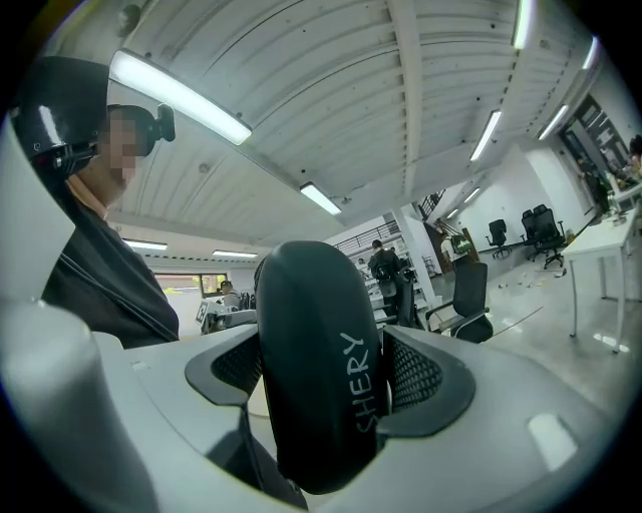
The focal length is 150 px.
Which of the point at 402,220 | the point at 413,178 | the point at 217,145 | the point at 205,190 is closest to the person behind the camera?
the point at 217,145

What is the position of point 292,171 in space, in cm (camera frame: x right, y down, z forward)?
(-44.1, -120.0, 204.6)

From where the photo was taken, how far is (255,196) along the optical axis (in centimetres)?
229.4

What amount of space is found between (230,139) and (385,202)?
3.837m

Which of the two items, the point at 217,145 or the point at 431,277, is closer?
the point at 217,145

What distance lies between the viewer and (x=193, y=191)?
1.654 meters

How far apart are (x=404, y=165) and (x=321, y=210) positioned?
200.0cm

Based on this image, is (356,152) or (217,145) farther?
(356,152)

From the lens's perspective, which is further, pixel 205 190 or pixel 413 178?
pixel 413 178

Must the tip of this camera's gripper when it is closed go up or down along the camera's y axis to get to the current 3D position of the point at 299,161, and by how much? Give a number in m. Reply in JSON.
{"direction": "up", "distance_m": 1.319}

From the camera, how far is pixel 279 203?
106.62 inches

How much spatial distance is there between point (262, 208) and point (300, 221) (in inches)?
45.21

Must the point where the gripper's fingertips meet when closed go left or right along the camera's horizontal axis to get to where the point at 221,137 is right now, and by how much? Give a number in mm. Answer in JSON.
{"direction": "left", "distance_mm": 926}

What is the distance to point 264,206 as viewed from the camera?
264.8 cm

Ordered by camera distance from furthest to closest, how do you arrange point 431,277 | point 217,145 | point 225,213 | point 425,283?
point 431,277 > point 425,283 > point 225,213 > point 217,145

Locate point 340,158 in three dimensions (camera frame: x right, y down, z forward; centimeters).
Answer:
(27.2, -141.8, 204.4)

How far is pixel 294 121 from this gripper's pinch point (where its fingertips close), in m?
1.914

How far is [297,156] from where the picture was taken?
1.802 m

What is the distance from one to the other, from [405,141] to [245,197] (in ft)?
8.962

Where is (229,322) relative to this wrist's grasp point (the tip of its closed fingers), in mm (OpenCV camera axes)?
(-182, 87, 156)

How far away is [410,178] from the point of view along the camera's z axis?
273.7cm

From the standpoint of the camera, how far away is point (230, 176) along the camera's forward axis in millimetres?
1716

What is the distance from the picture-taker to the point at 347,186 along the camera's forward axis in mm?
2800

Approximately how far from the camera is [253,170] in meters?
1.773

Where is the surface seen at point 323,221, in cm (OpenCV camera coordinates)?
(3.0, -84.1, 400.2)

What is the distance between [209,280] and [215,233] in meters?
2.437

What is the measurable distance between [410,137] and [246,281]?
19.833 ft
